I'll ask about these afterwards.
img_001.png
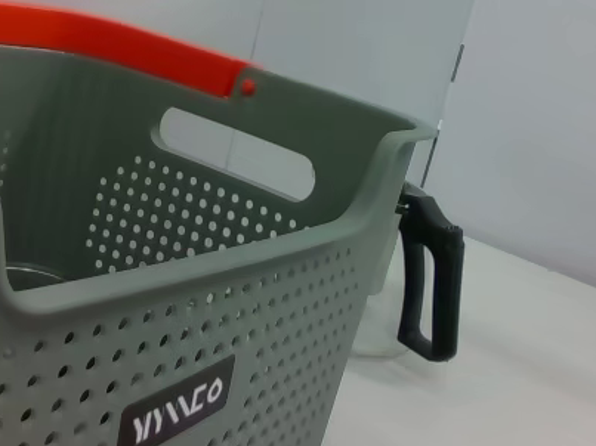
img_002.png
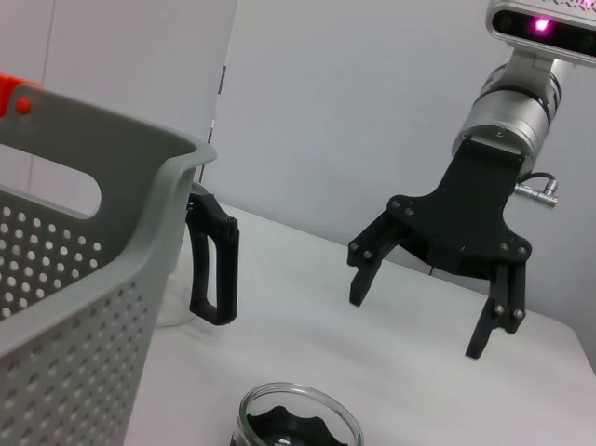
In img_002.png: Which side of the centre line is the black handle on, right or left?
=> left
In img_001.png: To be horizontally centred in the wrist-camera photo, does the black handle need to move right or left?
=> left
